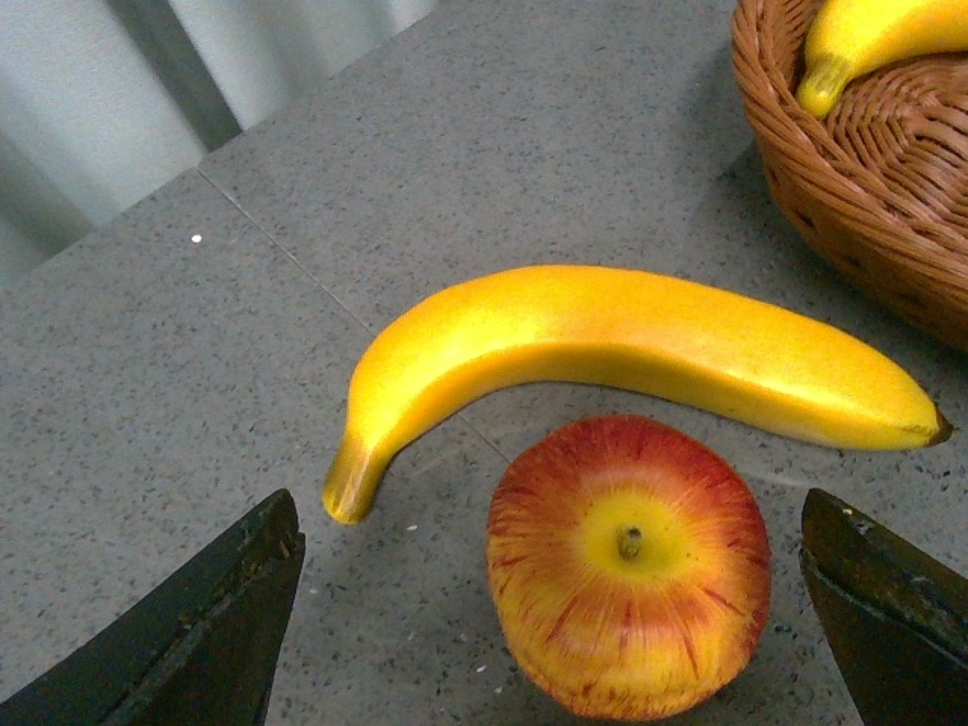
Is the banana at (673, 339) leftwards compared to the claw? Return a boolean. false
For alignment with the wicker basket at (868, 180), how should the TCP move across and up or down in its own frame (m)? Move 0.105 m right and 0.030 m up.
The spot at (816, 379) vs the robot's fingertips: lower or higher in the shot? In the shot, the spot at (816, 379) appears higher than the robot's fingertips.
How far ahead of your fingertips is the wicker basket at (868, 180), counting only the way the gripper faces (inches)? 4.1 in more.
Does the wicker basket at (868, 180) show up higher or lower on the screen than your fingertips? In the photo, the wicker basket at (868, 180) appears higher than the fingertips.
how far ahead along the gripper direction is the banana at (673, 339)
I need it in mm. About 93 mm, forward only.
